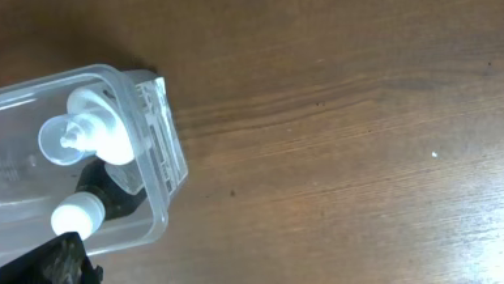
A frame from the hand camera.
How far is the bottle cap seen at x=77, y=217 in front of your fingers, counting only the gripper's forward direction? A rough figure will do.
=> Still 16 centimeters.
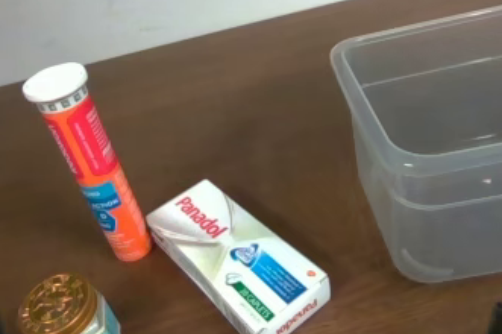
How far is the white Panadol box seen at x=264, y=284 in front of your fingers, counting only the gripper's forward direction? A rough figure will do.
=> Still 14 centimeters.
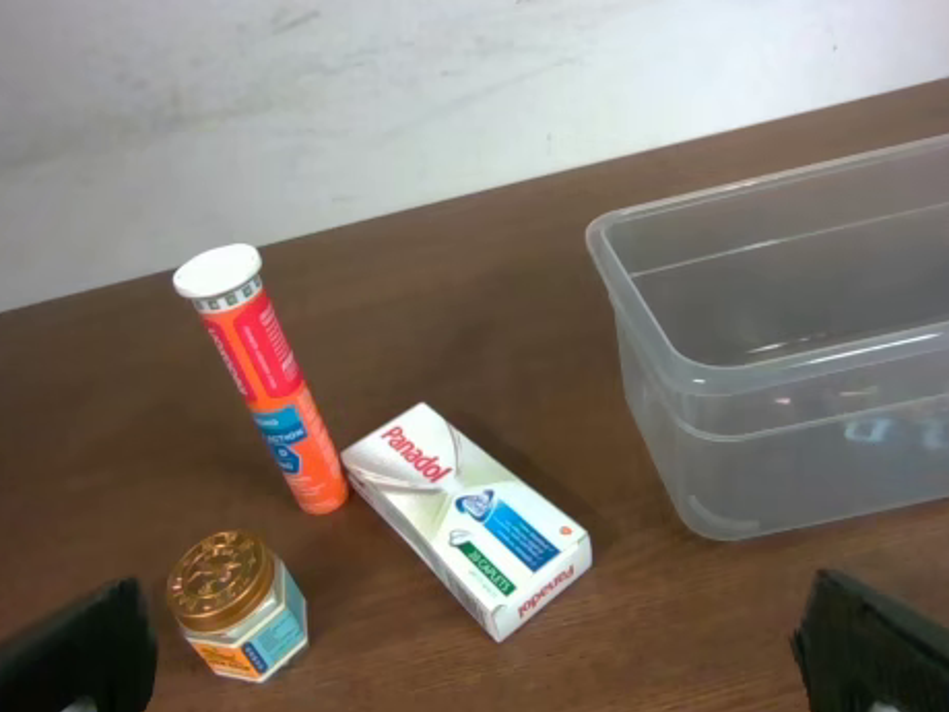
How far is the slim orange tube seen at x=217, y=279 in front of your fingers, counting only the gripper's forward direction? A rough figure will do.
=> Still 17 centimeters.
